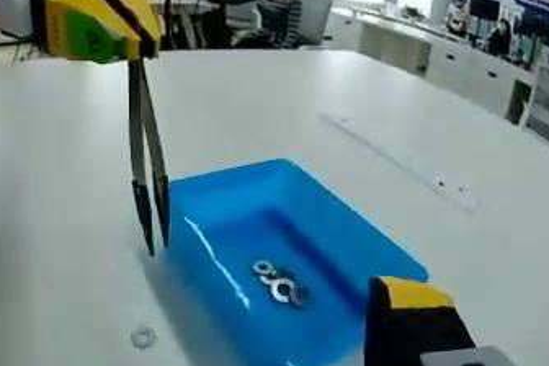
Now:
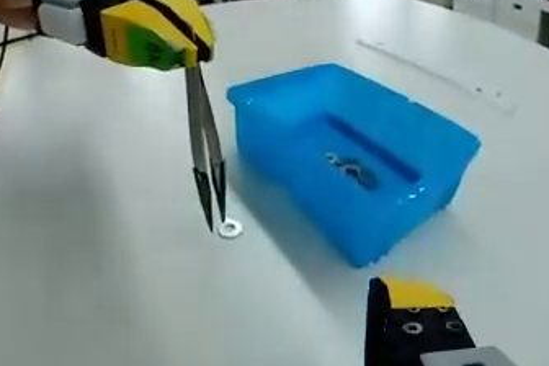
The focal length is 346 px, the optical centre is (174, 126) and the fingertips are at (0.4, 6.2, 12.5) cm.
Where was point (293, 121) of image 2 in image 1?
[232, 215]
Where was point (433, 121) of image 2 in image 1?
[381, 243]
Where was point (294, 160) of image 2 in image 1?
[222, 271]
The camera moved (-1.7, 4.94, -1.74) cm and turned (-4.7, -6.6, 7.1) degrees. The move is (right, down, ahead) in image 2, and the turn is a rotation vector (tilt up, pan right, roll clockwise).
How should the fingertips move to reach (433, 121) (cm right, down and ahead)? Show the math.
Same point in image 1: (381, 243)
Lens distortion: too large to triangulate
Depth by eye ≈ 20.1 cm
Right of the camera ≈ 19.0 cm
Down from the camera ≈ -0.4 cm
From the fingertips = (right, down, depth) − fingertips = (19.0, -0.4, 20.1) − (0.4, 6.2, 12.5) = (18.6, -6.6, 7.6) cm
Between the fingers? no
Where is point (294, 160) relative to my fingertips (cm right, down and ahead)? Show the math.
Same point in image 1: (222, 271)
Lens distortion: too large to triangulate
Depth by eye ≈ 20.8 cm
Right of the camera ≈ 7.6 cm
Down from the camera ≈ 2.1 cm
From the fingertips = (right, down, depth) − fingertips = (7.6, 2.1, 20.8) − (0.4, 6.2, 12.5) = (7.2, -4.1, 8.3) cm
Between the fingers? no
